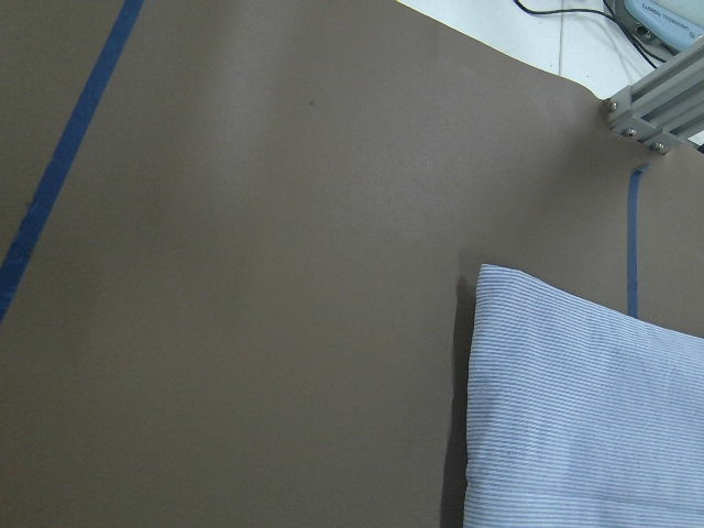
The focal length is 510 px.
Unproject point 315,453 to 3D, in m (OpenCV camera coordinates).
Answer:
(-0.020, 0.100, 0.275)

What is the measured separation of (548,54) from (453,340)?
0.432 metres

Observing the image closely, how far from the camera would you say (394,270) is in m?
0.324

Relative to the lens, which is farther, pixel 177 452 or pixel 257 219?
pixel 257 219

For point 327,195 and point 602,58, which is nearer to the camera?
point 327,195

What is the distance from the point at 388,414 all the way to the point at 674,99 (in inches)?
12.86

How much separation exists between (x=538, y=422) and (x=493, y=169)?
0.179m

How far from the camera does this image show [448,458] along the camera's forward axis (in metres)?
0.303

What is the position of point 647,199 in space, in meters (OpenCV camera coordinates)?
(0.248, -0.057, 0.430)

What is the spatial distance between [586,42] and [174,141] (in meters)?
0.555

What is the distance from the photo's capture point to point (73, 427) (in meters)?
0.238

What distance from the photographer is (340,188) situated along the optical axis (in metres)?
0.325

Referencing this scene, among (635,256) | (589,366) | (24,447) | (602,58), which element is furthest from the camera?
(602,58)

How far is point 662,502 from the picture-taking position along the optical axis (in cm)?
34.7

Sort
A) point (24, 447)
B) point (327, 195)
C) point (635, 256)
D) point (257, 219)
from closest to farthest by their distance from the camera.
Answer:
point (24, 447), point (257, 219), point (327, 195), point (635, 256)

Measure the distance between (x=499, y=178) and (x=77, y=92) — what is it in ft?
0.913

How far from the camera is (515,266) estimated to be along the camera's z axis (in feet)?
1.185

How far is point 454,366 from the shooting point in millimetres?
322

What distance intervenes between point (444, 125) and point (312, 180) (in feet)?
0.380

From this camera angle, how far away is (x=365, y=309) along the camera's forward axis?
0.309 metres

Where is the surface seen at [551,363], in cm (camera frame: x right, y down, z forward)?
(13.3, 6.5, 34.3)

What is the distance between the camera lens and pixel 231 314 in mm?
279

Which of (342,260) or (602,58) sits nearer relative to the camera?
(342,260)
